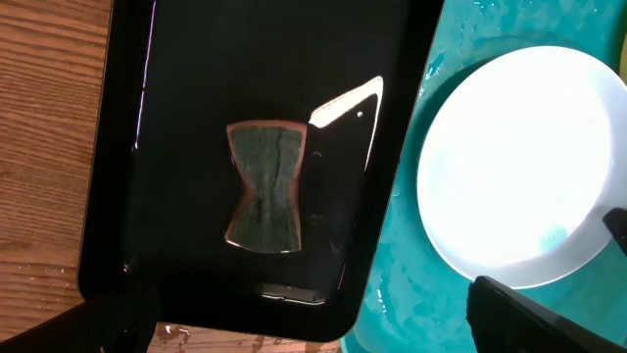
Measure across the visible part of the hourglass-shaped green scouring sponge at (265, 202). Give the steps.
True size ≈ 9.1 cm
Edges: (264, 252), (267, 121)
Size in pixels = √((267 - 264)² + (252 - 121)²) = 131 px
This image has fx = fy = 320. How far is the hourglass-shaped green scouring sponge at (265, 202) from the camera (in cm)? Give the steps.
Distance from the camera = focal length × true size / size in pixels = 320 × 9.1 / 131 = 22.2 cm
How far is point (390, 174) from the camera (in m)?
0.218
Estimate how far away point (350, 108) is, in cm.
23.5
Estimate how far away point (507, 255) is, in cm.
27.3
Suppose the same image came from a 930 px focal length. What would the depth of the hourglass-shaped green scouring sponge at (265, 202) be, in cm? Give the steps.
Distance from the camera = focal length × true size / size in pixels = 930 × 9.1 / 131 = 64.6 cm
